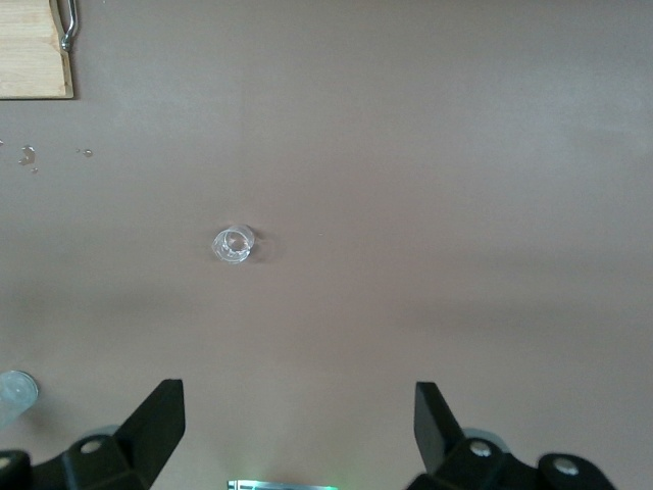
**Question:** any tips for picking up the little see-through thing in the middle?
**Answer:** grip it gently around its sides, since it looks like it could be breakable or slippery.

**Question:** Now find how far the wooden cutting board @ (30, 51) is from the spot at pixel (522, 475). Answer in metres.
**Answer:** 0.698 metres

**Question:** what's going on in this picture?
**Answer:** a gripper's two black fingers reach in over a mostly bare grey surface with a small clear glassy object in the middle, a few drops of liquid, and a wooden board in the top left corner.

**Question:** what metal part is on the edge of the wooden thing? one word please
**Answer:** handle

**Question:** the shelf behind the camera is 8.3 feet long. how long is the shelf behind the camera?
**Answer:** it's 8.3 feet long.

